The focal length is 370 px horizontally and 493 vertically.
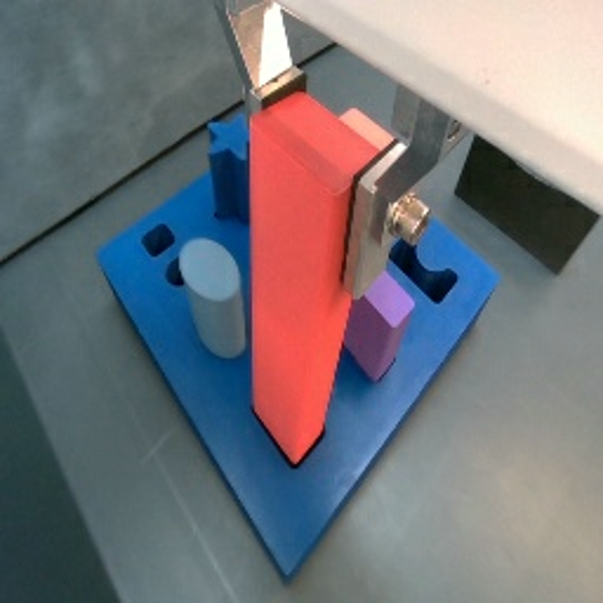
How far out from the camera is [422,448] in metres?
0.278

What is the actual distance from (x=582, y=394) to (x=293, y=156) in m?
0.315

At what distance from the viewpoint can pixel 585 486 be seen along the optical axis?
10.55 inches

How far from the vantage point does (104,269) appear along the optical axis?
0.281 m

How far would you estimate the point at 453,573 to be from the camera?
0.241 metres

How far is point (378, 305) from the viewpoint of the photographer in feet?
0.696

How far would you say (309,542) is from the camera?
0.203 metres

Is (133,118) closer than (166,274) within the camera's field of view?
No

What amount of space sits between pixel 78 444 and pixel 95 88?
0.269 metres

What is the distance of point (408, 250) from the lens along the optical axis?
1.000 feet

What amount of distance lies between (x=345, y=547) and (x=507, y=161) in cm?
29.8

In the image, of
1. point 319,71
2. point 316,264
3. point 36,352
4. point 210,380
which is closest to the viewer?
point 316,264

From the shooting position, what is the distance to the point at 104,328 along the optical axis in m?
0.318

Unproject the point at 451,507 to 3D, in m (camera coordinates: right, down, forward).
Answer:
(0.111, 0.108, 0.260)

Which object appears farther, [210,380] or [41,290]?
[41,290]

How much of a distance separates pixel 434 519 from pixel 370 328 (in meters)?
0.119

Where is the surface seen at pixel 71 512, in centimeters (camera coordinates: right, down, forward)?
(-15.0, 10.5, 24.5)

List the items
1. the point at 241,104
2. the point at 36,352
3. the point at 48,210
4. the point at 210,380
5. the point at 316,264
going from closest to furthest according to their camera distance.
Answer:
the point at 316,264, the point at 210,380, the point at 36,352, the point at 48,210, the point at 241,104

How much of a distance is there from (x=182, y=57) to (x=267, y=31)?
351mm

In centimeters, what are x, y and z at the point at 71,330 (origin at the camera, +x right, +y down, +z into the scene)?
(-19.2, 1.7, 31.6)

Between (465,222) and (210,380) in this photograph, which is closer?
(210,380)

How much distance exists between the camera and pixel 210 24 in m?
0.435

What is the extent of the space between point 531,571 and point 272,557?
0.174 m
